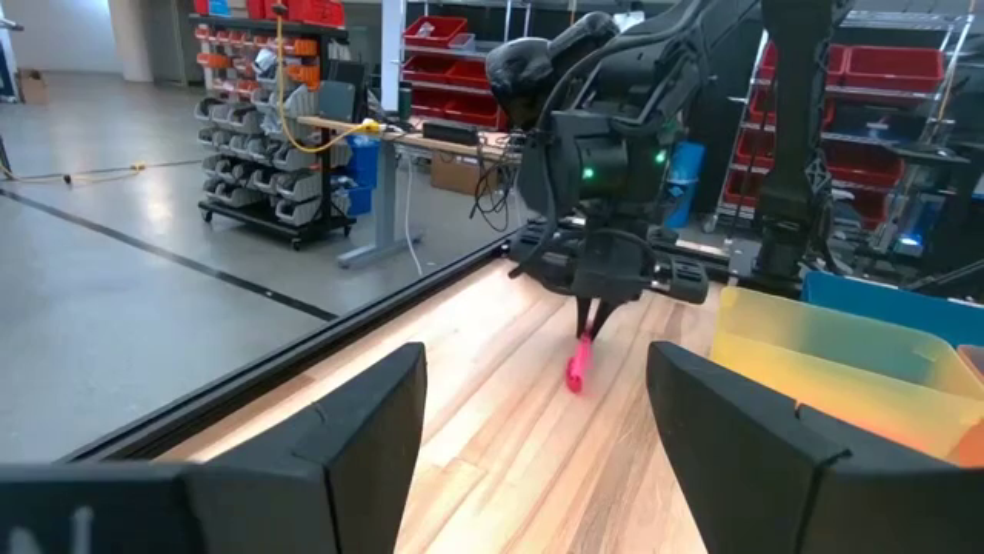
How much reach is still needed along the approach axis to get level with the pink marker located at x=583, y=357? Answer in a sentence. The remaining forward travel before the fingers are even with the pink marker located at x=583, y=357 is 314 millimetres.
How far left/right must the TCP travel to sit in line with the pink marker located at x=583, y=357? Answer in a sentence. To line the gripper up with the pink marker located at x=583, y=357, it needs to move 70 millimetres to the right.
